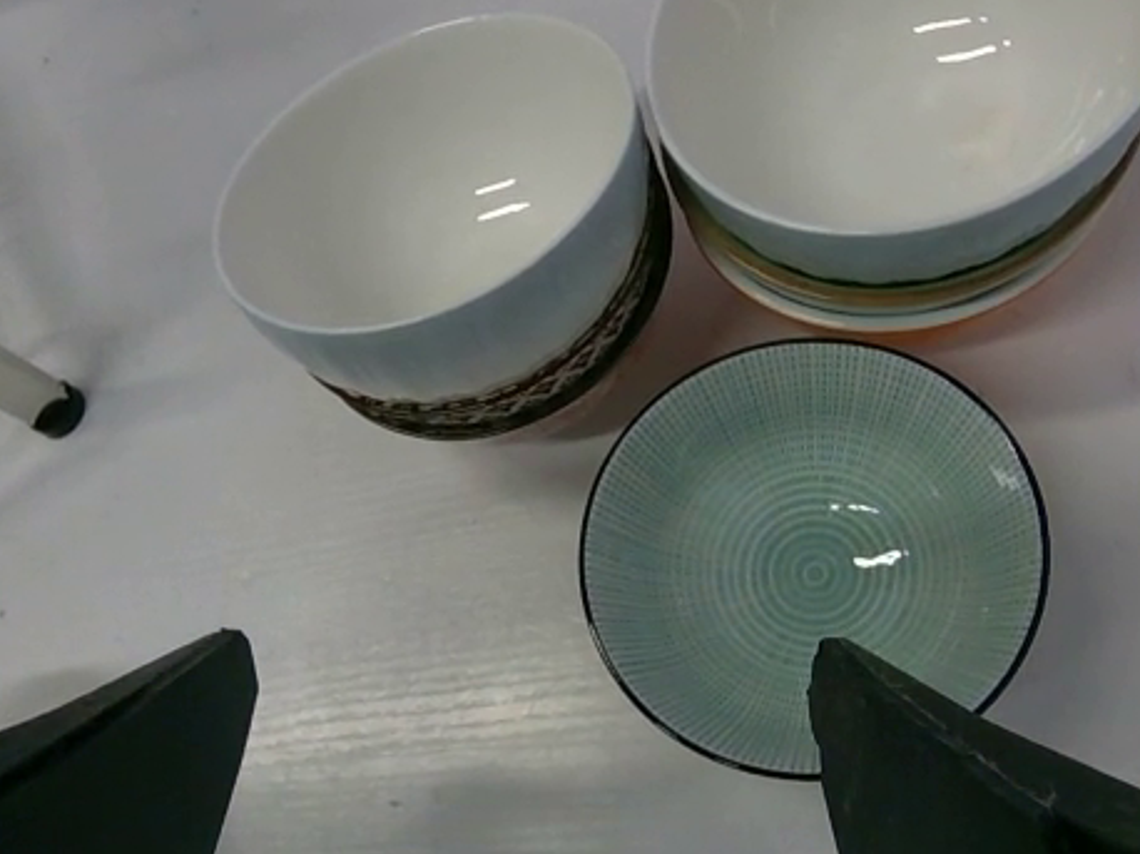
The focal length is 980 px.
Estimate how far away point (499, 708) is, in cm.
31.2
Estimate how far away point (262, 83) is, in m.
0.416
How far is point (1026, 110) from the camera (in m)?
0.235
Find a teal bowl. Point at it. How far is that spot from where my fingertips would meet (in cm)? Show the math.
Where the fingertips would meet: pixel (525, 662), depth ≈ 14.9 cm
Teal bowl: pixel (807, 494), depth ≈ 26.9 cm
Ahead = object depth − fingertip depth = 26.9 − 14.9 = 12.0 cm
Right of the fingertips ≈ 7.3 cm
Down from the fingertips ≈ -3.1 cm
Total distance = √(ahead² + right² + down²) = √(12.0² + 7.3² + (-3.1)²) = 14.4 cm
